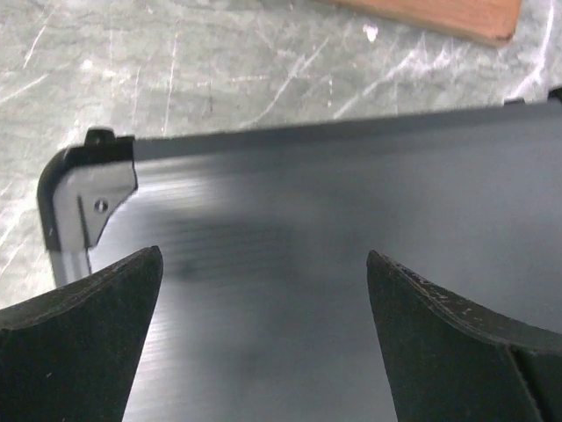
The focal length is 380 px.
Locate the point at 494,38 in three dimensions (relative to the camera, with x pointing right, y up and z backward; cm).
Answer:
(16.3, 13.2, -28.9)

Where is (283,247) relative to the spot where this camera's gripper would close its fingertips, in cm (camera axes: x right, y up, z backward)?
(0.8, 0.0, -4.4)

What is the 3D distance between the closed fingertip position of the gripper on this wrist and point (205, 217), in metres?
0.05

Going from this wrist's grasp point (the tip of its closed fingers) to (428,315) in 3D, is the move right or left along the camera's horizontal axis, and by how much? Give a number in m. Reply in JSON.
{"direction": "right", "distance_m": 0.042}

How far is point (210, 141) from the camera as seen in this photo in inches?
7.16

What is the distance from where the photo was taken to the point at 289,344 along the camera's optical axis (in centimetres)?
20.0

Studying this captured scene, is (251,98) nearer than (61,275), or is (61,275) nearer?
(61,275)

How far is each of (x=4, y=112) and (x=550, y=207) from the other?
347 millimetres

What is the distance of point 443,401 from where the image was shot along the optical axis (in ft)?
0.26

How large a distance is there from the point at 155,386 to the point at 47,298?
0.394 feet

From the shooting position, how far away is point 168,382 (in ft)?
0.63

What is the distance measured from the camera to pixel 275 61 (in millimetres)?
277

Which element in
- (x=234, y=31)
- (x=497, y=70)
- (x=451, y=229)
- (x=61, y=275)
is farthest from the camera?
(x=497, y=70)

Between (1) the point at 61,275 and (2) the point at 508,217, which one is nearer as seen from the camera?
(1) the point at 61,275

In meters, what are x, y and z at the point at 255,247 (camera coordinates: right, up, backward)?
(-0.013, -0.018, -0.191)

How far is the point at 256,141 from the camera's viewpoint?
0.606ft

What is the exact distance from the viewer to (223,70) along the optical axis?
0.27 meters

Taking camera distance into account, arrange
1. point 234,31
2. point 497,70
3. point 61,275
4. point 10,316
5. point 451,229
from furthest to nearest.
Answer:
point 497,70
point 234,31
point 451,229
point 61,275
point 10,316

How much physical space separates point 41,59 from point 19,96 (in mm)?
29

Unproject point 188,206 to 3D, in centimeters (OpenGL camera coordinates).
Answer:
(-4.5, 0.2, -18.3)

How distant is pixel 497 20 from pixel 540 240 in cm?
17.8

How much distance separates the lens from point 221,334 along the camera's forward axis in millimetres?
194

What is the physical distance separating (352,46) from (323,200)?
0.500 ft

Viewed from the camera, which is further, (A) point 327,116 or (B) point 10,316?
(A) point 327,116

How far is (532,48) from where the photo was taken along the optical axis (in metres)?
0.31

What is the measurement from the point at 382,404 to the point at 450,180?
131 millimetres

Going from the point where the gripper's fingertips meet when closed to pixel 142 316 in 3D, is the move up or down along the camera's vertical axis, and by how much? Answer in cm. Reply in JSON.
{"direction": "down", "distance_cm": 1.8}
